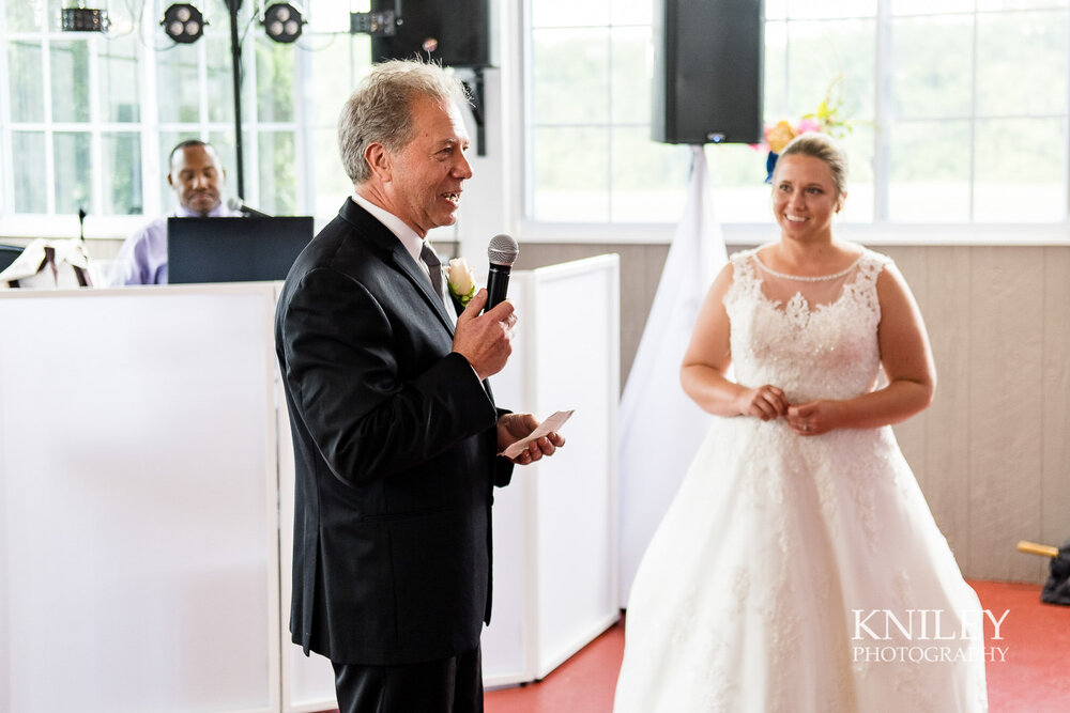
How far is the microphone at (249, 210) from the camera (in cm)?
417.4
